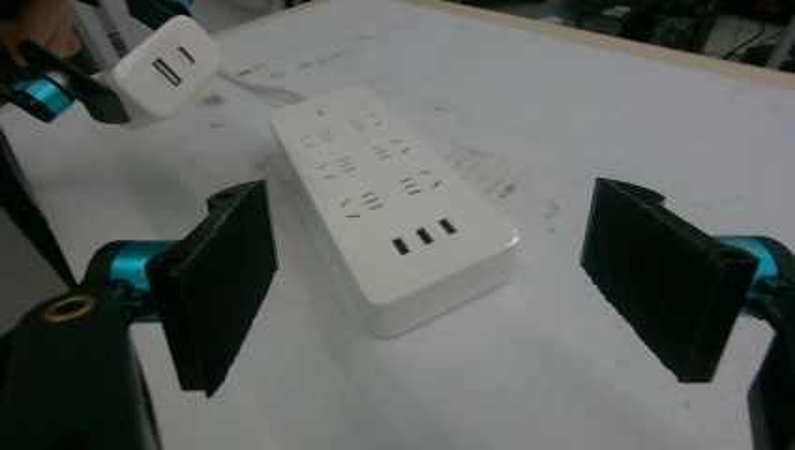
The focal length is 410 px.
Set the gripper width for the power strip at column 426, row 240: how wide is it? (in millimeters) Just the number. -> 86
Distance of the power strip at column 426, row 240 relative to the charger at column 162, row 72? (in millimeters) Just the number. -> 143
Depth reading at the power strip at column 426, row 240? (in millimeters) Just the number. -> 211
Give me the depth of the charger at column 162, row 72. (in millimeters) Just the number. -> 175
